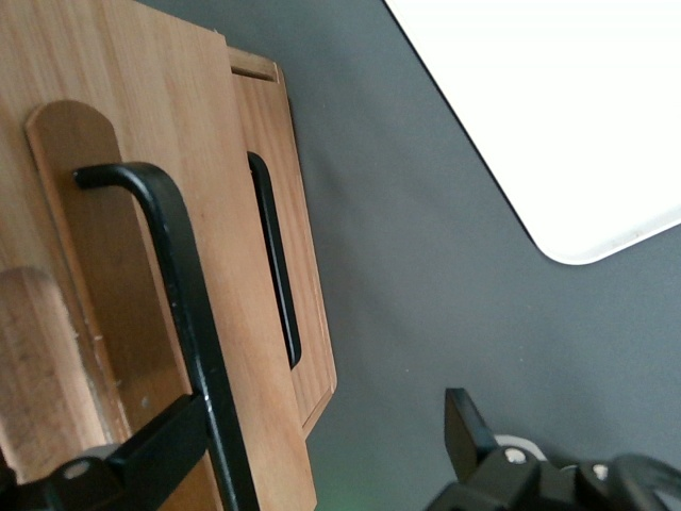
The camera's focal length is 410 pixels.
[request] Give me the range from the camera to pixel (331, 451).
[reply] 510 mm.
[request] Compute the depth of pixel (249, 229) in camera coordinates.
[reply] 238 mm.
[request] Need depth of pixel (310, 102) from the camera.
[reply] 388 mm.
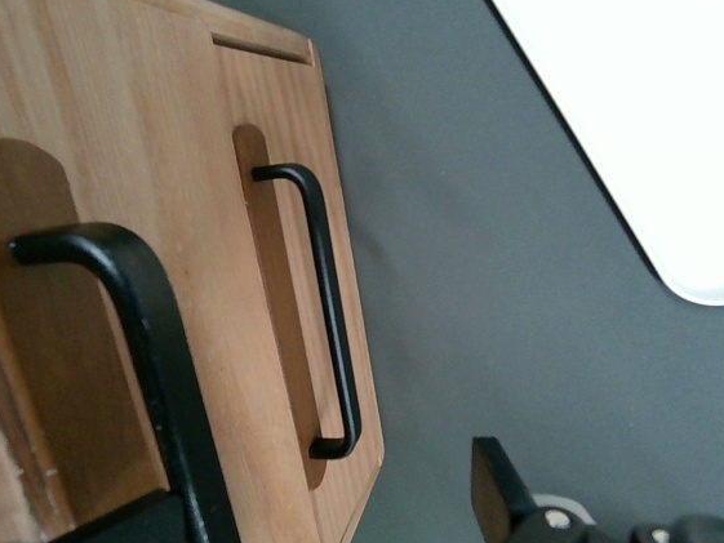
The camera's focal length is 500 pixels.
[request] Give me the range from the camera to pixel (97, 230).
[reply] 119 mm.
[request] Compute the depth of pixel (96, 363) in camera coordinates.
[reply] 143 mm.
[request] Need depth of pixel (382, 194) from the camera.
[reply] 375 mm.
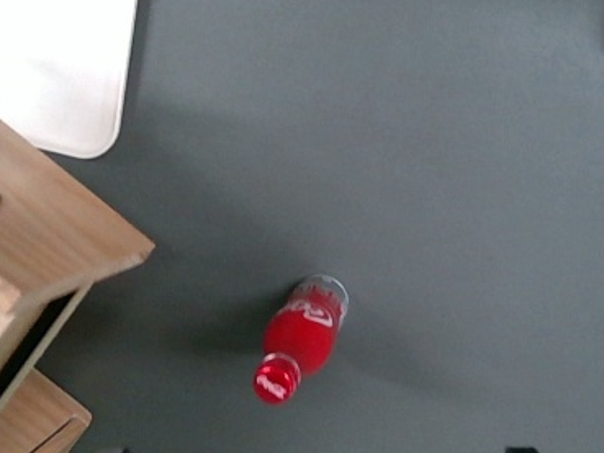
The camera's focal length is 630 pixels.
[request] Give me the range from the camera to pixel (249, 105).
[reply] 573 mm.
[request] Compute the depth of pixel (429, 197) in camera coordinates.
[reply] 561 mm.
[request] Need depth of pixel (401, 370) from the camera.
[reply] 595 mm.
